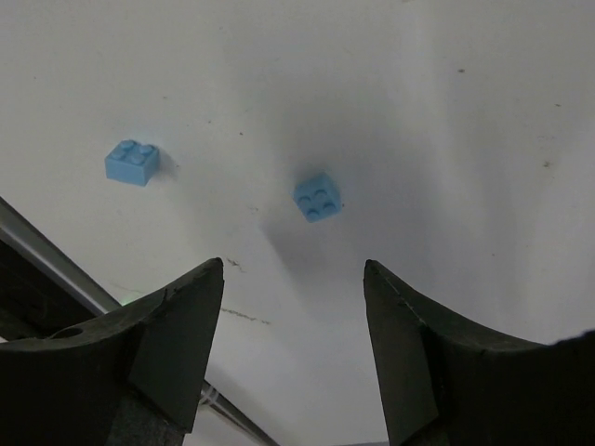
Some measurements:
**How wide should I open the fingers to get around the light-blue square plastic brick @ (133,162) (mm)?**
About 20 mm across.

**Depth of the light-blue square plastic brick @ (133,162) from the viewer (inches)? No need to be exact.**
Estimated at 6 in.

